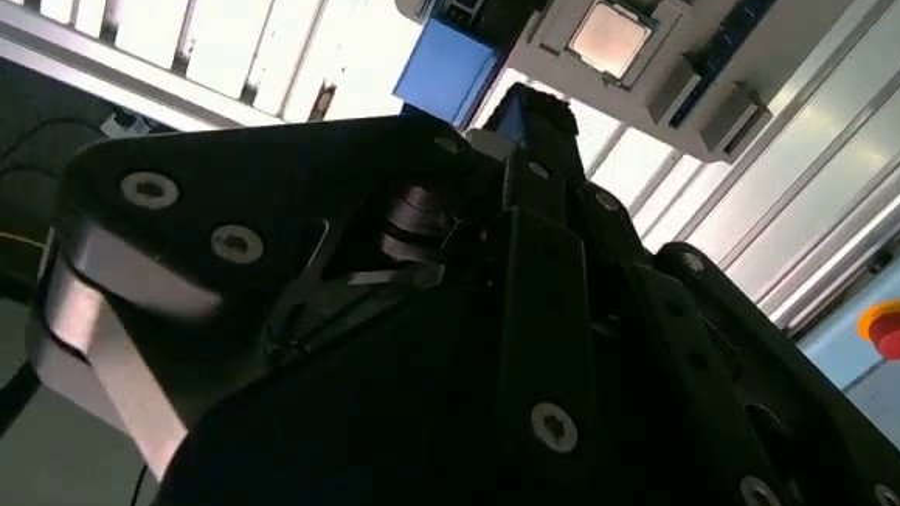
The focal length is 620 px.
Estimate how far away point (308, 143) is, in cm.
9.9
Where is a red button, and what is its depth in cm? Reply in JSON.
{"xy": [897, 337], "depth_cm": 37.1}
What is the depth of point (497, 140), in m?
0.135
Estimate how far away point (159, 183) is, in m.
0.078
